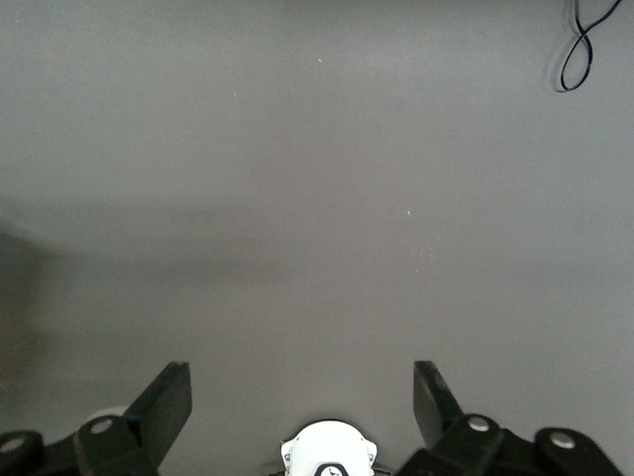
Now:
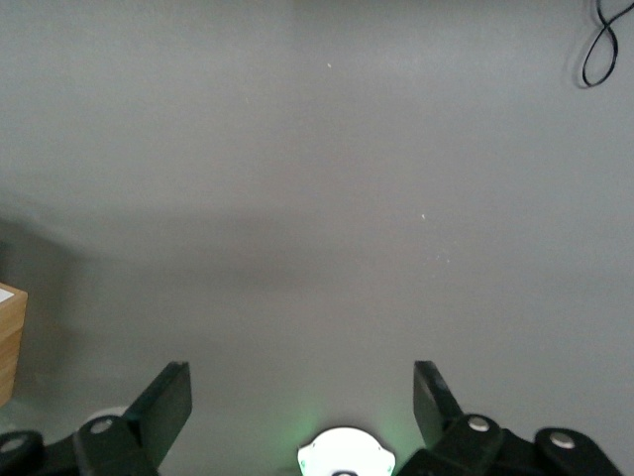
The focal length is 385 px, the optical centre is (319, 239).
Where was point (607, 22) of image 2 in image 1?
[584, 30]
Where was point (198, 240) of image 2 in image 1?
[181, 236]
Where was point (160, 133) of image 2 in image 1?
[141, 124]
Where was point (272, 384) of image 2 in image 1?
[256, 380]
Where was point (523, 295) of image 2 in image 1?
[501, 288]
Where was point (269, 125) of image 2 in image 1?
[257, 119]
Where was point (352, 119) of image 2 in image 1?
[341, 115]
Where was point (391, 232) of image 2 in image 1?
[377, 228]
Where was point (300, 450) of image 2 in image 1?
[284, 445]
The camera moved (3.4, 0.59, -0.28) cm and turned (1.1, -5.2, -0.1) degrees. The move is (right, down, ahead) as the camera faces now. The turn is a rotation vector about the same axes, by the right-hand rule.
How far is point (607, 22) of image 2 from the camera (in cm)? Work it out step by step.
Match in image 1: (584, 30)
Lens distortion: small
Without the rotation = (584, 30) rotated by (-1.1, 5.2, 0.1) degrees = (636, 26)
Parallax in x = 636 - 607 = 29 px
Pixels from centre = 636 - 319 = 317 px
Depth = (focal length * move right - pixels from centre * move ahead) / parallax = (385 * 3.4 - 317 * (-0.28)) / 29 = (1309 - (-88.76)) / 29 = 1397.76 / 29 = 48.2 cm
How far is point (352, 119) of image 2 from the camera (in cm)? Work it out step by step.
Match in image 1: (341, 115)
Lens distortion: small
Without the rotation = (341, 115) rotated by (-1.1, 5.2, 0.1) degrees = (376, 122)
Parallax in x = 376 - 352 = 24 px
Pixels from centre = 376 - 319 = 57 px
Depth = (focal length * move right - pixels from centre * move ahead) / parallax = (385 * 3.4 - 57 * (-0.28)) / 24 = (1309 - (-15.96)) / 24 = 1324.96 / 24 = 55.2 cm
